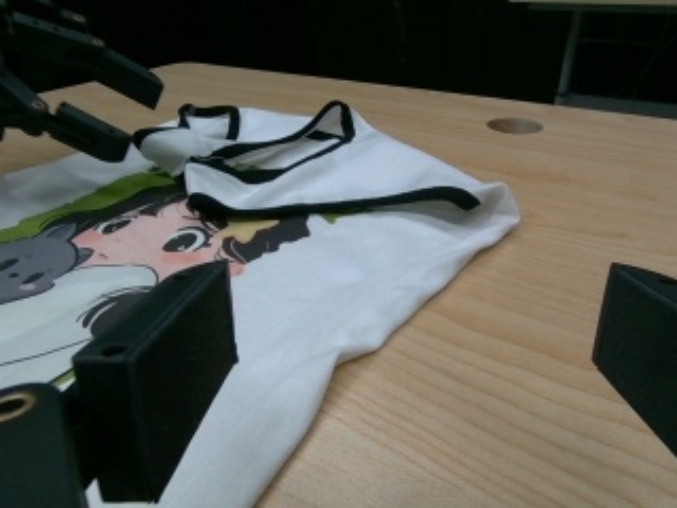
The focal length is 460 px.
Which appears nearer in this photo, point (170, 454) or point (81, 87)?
point (170, 454)

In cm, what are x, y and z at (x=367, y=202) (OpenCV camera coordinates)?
(1.7, -3.1, 27.3)

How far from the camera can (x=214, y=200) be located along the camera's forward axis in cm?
27.2

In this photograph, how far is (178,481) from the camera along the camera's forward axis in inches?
5.42

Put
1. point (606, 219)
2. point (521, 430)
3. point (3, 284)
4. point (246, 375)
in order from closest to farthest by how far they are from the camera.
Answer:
point (521, 430) < point (246, 375) < point (3, 284) < point (606, 219)

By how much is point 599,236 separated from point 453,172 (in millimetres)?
91

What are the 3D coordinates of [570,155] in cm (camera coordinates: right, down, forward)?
(18.0, -7.6, 34.3)

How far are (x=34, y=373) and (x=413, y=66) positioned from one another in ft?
5.547

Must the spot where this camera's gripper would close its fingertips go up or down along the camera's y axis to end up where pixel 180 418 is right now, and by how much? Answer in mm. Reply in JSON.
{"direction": "down", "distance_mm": 21}

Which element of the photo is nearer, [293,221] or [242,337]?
[242,337]

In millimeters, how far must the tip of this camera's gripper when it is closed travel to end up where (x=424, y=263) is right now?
114

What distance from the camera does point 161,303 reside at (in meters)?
0.081

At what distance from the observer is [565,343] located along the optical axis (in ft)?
0.582

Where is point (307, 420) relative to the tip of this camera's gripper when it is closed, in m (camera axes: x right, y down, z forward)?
(-0.027, 0.049, 0.042)

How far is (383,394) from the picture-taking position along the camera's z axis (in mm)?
164

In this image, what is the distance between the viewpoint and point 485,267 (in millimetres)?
226

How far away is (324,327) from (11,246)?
194mm

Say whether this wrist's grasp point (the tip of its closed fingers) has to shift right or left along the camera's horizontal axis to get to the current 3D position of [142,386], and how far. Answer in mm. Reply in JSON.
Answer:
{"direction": "left", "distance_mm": 45}

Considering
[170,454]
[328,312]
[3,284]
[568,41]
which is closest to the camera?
[170,454]

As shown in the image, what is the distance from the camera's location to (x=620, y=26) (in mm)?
1543

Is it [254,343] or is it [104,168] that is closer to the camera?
[254,343]

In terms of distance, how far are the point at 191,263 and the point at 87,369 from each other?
0.181 meters

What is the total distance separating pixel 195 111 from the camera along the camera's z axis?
0.430 meters

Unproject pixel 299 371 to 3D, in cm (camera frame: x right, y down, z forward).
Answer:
(-1.4, 4.2, 16.7)

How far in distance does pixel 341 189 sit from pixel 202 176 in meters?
0.086

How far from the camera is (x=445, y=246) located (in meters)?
0.236

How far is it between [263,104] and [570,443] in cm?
45.4
